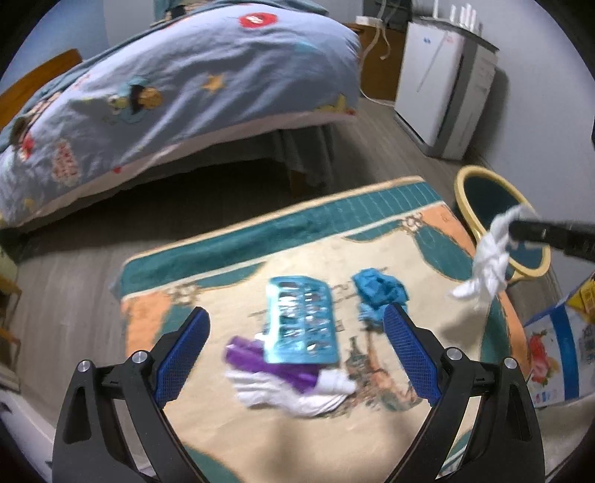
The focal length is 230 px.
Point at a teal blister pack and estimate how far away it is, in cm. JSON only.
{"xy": [300, 334], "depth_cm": 20.4}
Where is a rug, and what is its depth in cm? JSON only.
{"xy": [395, 227], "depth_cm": 29.9}
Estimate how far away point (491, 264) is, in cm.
14.8
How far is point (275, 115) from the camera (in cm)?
36.2
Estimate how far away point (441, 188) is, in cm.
69.3
